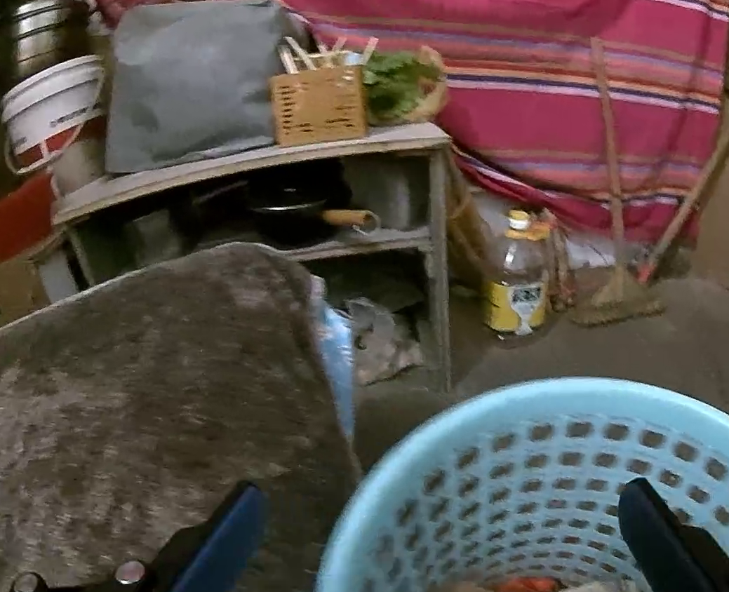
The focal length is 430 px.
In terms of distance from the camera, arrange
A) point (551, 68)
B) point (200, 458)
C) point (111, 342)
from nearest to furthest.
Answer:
point (200, 458) → point (111, 342) → point (551, 68)

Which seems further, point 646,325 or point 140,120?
point 646,325

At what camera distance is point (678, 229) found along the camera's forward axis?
1122 mm

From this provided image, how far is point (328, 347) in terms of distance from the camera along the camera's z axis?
0.449 metres

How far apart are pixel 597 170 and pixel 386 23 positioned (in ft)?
2.320

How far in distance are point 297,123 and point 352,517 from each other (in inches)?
26.63

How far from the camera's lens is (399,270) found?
1.030 metres

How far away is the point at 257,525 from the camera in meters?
0.098

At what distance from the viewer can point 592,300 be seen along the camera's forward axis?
1106mm

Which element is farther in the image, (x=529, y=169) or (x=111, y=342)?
(x=529, y=169)

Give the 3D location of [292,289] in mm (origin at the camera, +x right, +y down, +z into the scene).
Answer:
(-72, -8, 428)

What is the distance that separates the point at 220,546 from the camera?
0.081 meters

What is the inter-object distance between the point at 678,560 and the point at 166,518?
211 mm

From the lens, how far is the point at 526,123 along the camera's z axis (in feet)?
3.407

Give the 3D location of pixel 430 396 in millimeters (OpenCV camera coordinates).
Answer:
(145, 223, 933)

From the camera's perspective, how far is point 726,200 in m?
1.071

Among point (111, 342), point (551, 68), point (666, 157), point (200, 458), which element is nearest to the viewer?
point (200, 458)

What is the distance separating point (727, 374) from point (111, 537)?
126.8 centimetres

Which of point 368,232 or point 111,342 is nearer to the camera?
point 111,342

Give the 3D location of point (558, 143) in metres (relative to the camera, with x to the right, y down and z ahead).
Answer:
(0.512, -0.440, 1.059)

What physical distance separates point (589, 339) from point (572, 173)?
0.474 m

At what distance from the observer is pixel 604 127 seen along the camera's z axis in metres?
1.020

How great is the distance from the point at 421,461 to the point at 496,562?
164 millimetres
